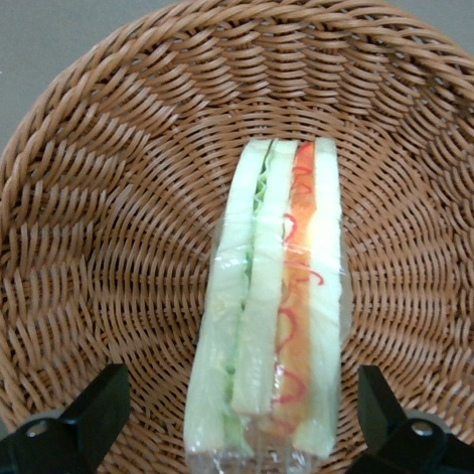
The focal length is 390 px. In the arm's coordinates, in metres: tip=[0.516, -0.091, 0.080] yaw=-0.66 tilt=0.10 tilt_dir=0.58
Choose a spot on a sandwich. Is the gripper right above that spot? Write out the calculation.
Sandwich: at (277, 301)
Spot straight below the gripper: (246, 371)
Offset right in the image ≈ 0.012 m
Offset up in the image ≈ 0.033 m
Image right, in the arm's axes = (cos(yaw), sin(yaw)) = (cos(-0.66), sin(-0.66)) = (0.790, -0.613)
Image up, in the arm's axes = (-sin(yaw), cos(yaw)) = (0.613, 0.790)
Move = offset right × image right + offset up × image up = 0.012 × (0.790, -0.613) + 0.033 × (0.613, 0.790) = (0.030, 0.019) m
Target = tip + move = (0.516, -0.091) + (0.030, 0.019) = (0.546, -0.072) m
Distance to move = √(0.030² + 0.019²) = 0.036 m
Lined up (within 0.02 m)? 0.036 ≥ 0.02, so no
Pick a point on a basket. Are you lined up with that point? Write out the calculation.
Basket: at (82, 232)
Spot straight below the gripper: (246, 371)
Offset right in the image ≈ -0.093 m
Offset up in the image ≈ 0.057 m
Image right, in the arm's axes = (cos(yaw), sin(yaw)) = (cos(-0.66), sin(-0.66)) = (0.790, -0.613)
Image up, in the arm's axes = (-sin(yaw), cos(yaw)) = (0.613, 0.790)
Move = offset right × image right + offset up × image up = -0.093 × (0.790, -0.613) + 0.057 × (0.613, 0.790) = (-0.039, 0.102) m
Target = tip + move = (0.516, -0.091) + (-0.039, 0.102) = (0.477, 0.011) m
Distance to move = √((-0.039)² + 0.102²) = 0.109 m
Lined up (within 0.02 m)? 0.109 ≥ 0.02, so no
